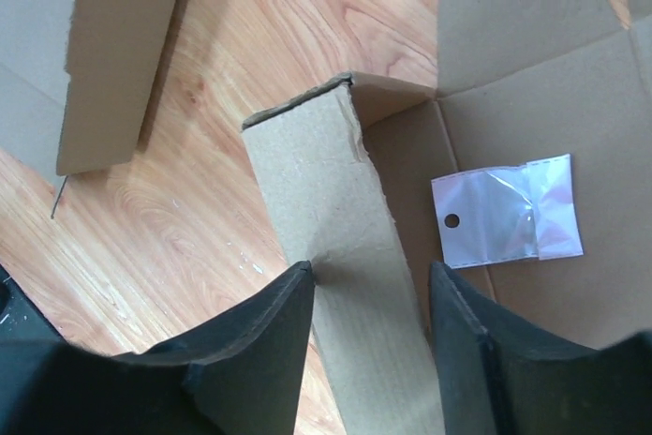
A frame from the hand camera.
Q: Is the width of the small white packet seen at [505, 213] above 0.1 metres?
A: No.
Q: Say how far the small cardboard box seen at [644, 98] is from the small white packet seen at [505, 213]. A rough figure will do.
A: 0.08 metres.
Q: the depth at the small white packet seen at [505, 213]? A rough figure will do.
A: 0.20 metres.
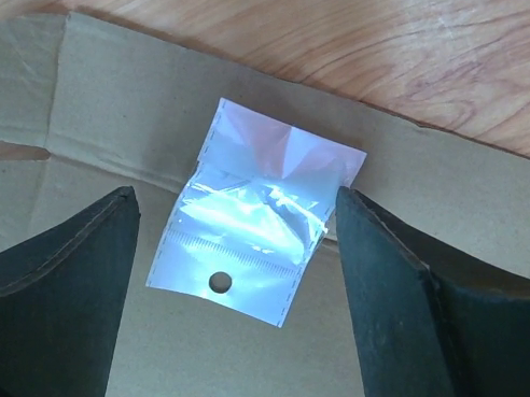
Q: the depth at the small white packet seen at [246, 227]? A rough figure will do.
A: 0.15 metres.
